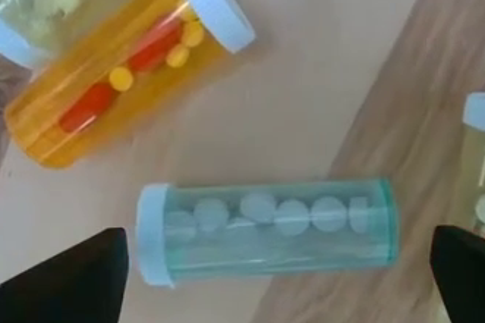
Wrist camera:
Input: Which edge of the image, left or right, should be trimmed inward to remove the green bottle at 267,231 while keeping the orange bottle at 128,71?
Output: right
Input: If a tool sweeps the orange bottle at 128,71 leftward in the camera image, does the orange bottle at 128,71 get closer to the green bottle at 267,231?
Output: no
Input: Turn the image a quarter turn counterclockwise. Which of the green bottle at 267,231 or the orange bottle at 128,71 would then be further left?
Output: the orange bottle
